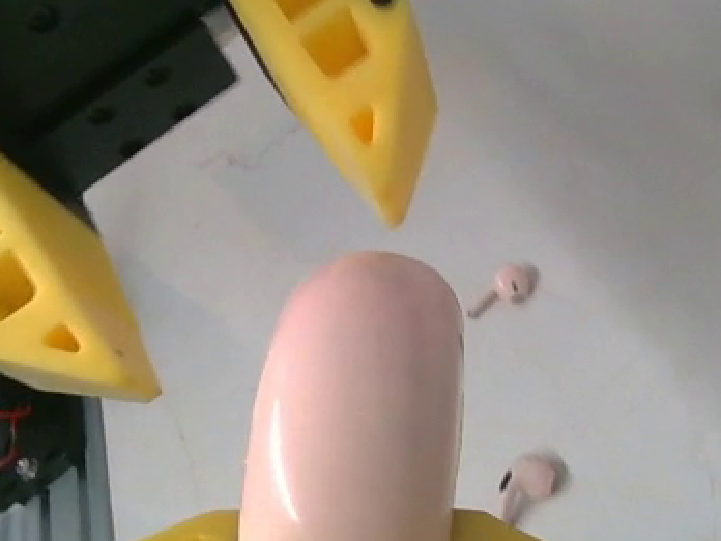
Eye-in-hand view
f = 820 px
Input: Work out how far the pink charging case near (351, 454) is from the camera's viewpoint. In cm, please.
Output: 7.2 cm.
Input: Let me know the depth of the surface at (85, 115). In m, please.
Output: Estimated at 0.186 m.
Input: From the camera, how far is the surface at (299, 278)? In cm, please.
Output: I'd estimate 46.2 cm.
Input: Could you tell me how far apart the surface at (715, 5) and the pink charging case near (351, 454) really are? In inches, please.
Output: It comes to 15.9 in.
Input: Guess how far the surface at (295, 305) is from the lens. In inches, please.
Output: Roughly 3.3 in from the viewpoint.
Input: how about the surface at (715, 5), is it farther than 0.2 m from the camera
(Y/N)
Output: Y
